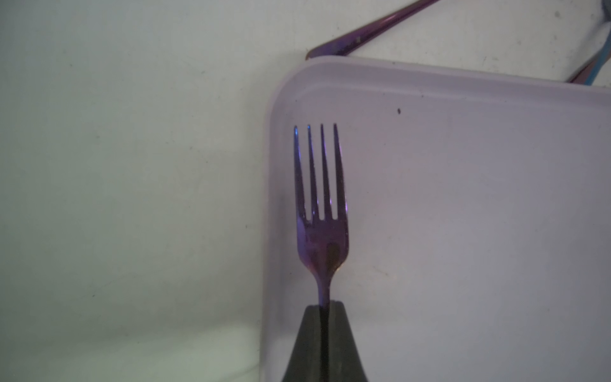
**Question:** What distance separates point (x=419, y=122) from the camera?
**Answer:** 13.3 centimetres

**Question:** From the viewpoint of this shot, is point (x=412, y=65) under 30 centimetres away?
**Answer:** yes

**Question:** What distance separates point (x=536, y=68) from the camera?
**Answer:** 14.7 centimetres

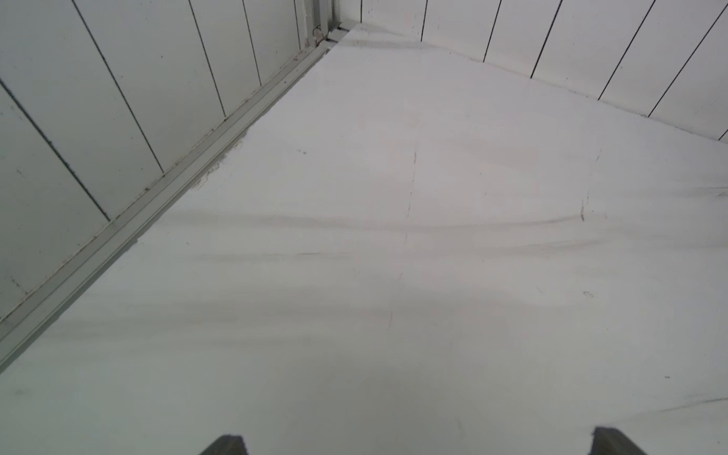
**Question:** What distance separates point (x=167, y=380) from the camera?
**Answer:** 17.3 centimetres

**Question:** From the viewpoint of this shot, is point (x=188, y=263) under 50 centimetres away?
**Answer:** yes

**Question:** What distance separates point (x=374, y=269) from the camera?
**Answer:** 21.4 centimetres

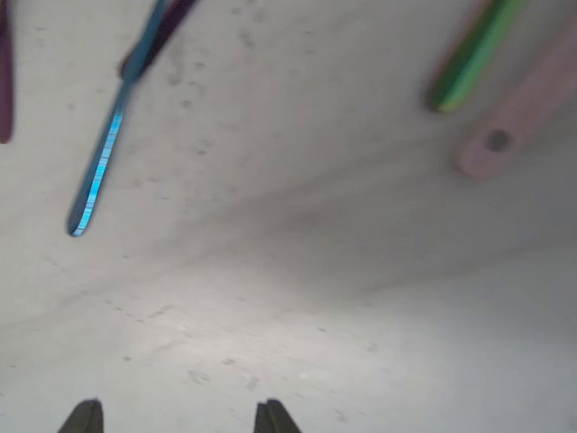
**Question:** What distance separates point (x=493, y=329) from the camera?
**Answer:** 14.9 centimetres

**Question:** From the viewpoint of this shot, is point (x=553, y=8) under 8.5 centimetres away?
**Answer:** no

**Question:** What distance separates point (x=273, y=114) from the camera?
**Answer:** 14.6 centimetres

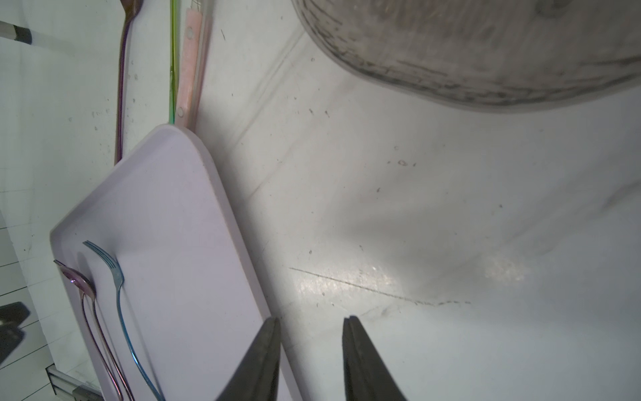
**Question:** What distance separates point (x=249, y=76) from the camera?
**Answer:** 13.4 centimetres

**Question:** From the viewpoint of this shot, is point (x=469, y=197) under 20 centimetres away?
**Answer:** yes

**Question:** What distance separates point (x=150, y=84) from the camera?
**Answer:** 17.9 centimetres

